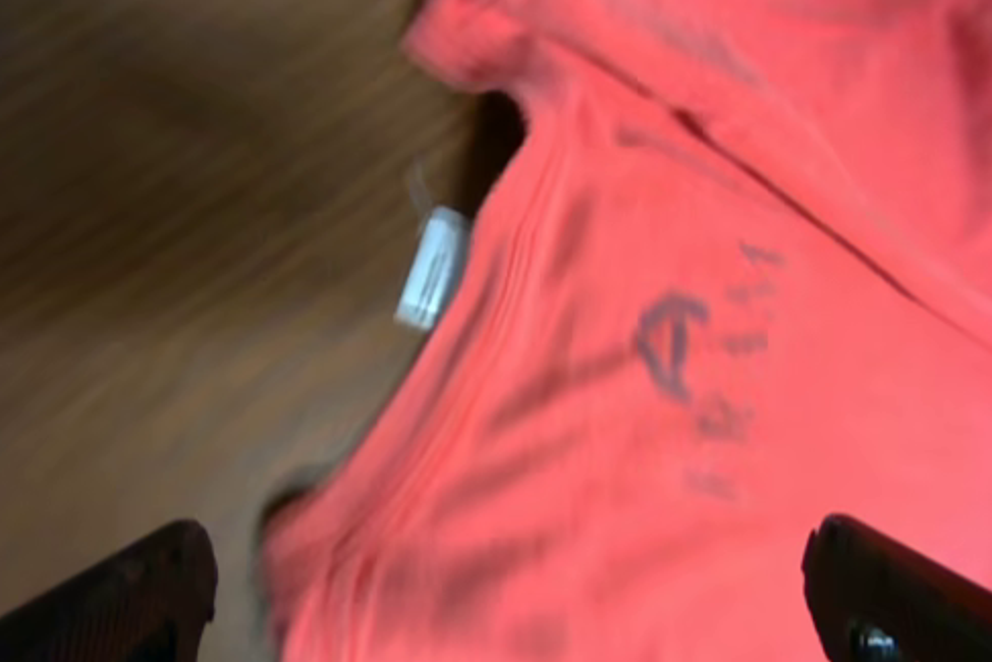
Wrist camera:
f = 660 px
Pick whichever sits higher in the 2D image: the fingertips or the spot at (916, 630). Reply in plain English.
In the 2D image, the fingertips appear higher than the spot at (916, 630).
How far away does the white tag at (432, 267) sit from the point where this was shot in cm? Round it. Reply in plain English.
It's about 20 centimetres away.
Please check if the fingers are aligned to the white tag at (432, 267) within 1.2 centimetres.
No
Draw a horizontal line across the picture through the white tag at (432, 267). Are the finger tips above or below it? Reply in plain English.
In the picture, the finger tips are below the white tag at (432, 267).
